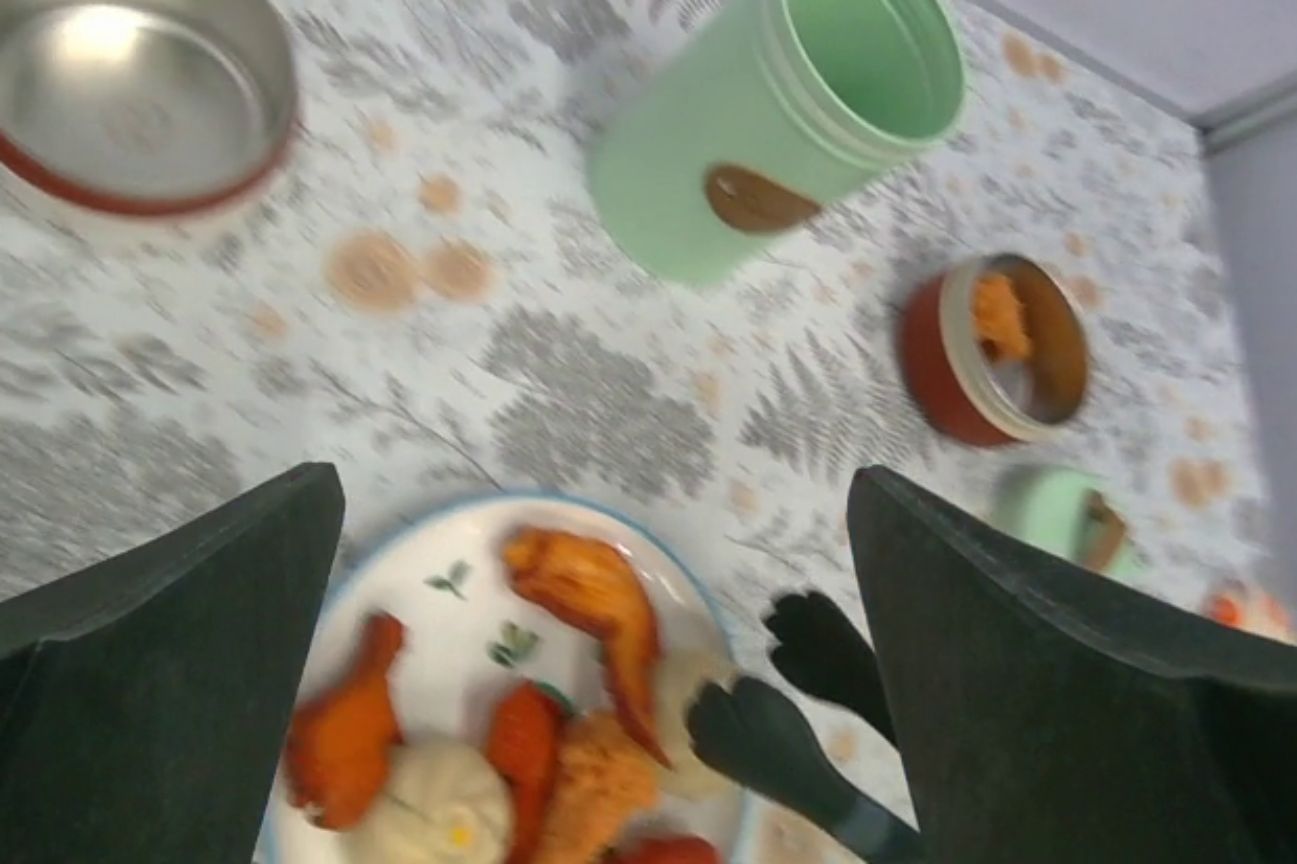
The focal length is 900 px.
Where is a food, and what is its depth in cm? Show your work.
Location: (440, 812)
Endpoints: (377, 801), (509, 801)
Span in the image = 509 - 377 = 132 px
Physical span: about 4.8 cm
Distance from the camera = focal length * physical span / span in the image = 900 * 4.8 / 132 = 32.7 cm
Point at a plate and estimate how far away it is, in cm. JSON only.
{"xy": [484, 639], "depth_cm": 36.9}
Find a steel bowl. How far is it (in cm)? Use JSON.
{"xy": [120, 70], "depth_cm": 36.5}
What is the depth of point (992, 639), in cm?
9.6
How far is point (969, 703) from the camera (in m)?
0.102
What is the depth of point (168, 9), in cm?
36.4
